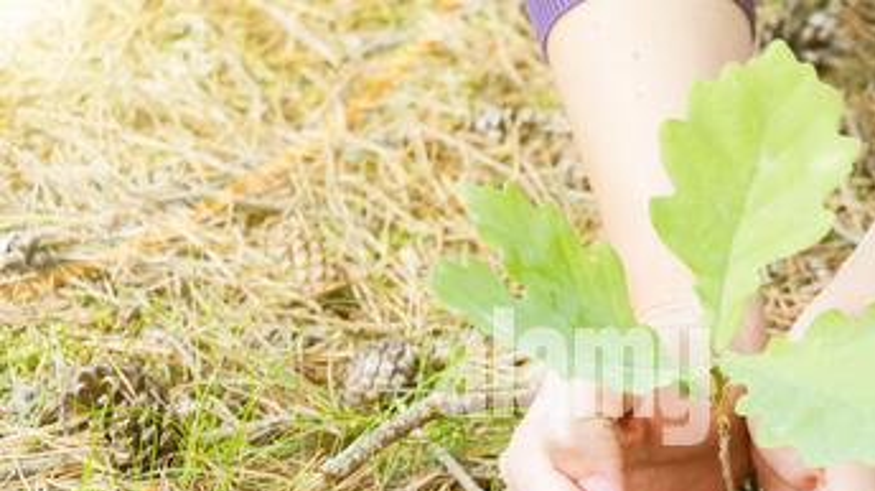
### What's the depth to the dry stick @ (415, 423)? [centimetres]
105 centimeters

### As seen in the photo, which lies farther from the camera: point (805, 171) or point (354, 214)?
Point (354, 214)

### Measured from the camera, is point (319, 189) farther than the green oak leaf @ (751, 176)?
Yep

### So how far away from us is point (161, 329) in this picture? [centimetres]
113 centimeters

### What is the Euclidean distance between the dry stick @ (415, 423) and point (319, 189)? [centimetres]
23 centimeters

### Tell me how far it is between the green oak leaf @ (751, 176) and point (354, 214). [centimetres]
41 centimeters

